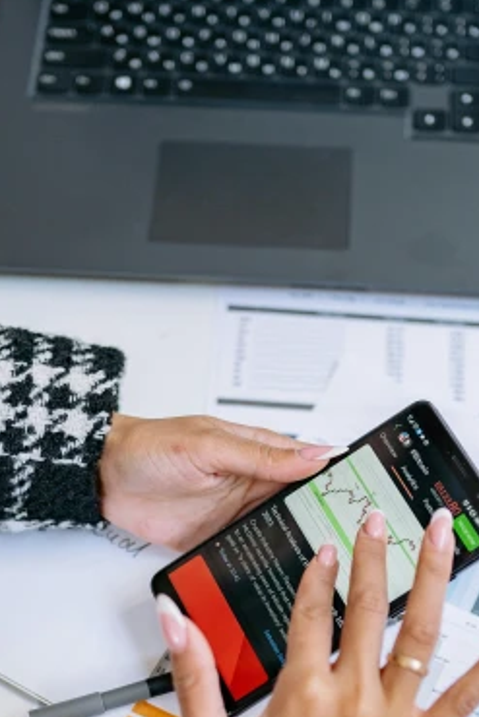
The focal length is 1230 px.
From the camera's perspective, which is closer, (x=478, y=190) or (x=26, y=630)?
(x=26, y=630)

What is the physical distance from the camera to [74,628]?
680 mm

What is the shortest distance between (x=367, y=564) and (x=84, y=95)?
0.40m

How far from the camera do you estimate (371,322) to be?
2.62ft

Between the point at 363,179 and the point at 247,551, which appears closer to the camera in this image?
the point at 247,551

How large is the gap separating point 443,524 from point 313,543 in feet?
0.24

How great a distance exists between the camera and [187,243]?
0.80m

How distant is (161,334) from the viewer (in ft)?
2.62

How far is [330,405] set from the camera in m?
0.75

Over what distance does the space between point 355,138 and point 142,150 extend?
0.14 metres

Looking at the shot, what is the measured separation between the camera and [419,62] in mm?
862

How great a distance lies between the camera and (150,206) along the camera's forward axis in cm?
82

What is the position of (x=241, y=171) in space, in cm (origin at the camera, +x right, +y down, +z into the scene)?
(0, -12, 83)

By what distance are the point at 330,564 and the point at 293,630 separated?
0.04m

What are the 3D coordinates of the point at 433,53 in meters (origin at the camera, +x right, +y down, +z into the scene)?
(0.13, -0.21, 0.86)

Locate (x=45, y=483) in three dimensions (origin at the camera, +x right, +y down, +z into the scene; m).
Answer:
(-0.11, 0.07, 0.70)

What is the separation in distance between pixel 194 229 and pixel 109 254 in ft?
0.19

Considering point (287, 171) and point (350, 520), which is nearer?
point (350, 520)

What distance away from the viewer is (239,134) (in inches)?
33.3

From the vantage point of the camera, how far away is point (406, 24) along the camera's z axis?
2.88 feet

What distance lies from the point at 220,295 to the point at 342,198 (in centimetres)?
10
